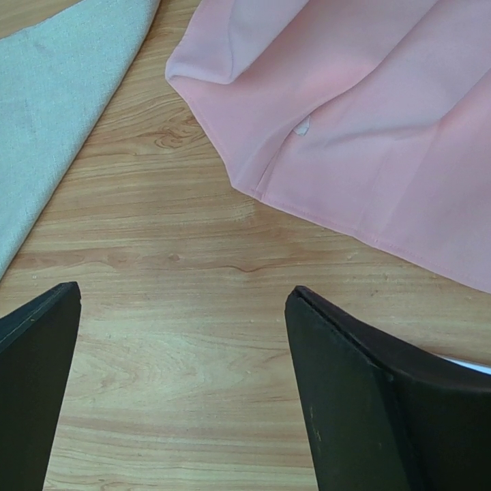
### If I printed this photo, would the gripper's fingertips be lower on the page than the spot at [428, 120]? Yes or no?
Yes

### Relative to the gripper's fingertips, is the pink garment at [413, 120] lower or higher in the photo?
Higher

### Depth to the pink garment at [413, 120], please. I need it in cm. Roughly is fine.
28

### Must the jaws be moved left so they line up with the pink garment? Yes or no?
No

